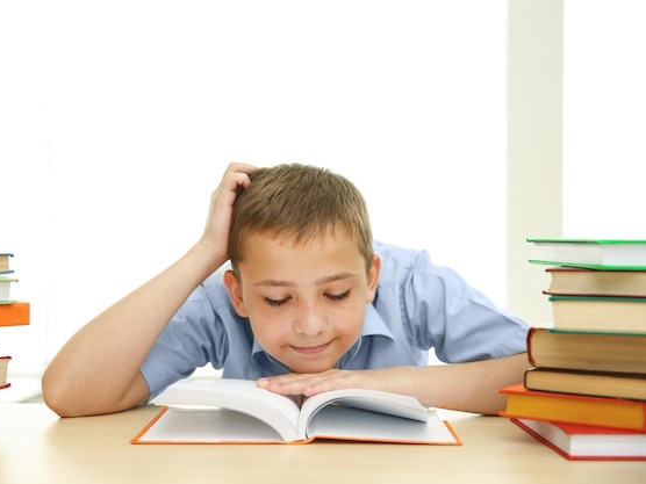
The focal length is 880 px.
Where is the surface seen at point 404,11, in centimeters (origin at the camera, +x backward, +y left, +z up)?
(-359, -33, 94)

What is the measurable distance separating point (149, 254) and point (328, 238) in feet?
8.03

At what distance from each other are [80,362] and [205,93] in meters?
2.44

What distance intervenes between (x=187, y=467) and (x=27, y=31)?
323 centimetres

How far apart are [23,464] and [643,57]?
118 inches

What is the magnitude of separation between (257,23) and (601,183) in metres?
1.52

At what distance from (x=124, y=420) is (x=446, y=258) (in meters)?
2.45

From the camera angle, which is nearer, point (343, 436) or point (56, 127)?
point (343, 436)

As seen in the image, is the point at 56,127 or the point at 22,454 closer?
the point at 22,454

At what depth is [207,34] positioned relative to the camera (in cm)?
366

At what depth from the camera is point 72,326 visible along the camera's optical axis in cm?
374

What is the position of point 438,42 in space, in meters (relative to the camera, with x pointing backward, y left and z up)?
(-3.60, -0.47, 0.81)

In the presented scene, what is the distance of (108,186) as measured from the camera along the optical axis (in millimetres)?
3697

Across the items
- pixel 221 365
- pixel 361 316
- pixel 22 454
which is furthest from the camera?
pixel 221 365

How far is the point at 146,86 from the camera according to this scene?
3.66 meters

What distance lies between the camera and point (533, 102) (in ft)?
11.4

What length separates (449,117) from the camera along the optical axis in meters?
3.59

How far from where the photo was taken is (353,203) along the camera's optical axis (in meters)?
1.44

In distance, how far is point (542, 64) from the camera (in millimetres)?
3446

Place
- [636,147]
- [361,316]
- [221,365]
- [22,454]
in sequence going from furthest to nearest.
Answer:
[636,147] > [221,365] > [361,316] > [22,454]

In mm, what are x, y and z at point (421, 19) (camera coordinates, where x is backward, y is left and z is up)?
(-3589, -399, 906)

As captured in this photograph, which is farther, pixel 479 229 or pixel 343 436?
pixel 479 229

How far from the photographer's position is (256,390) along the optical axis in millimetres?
1150
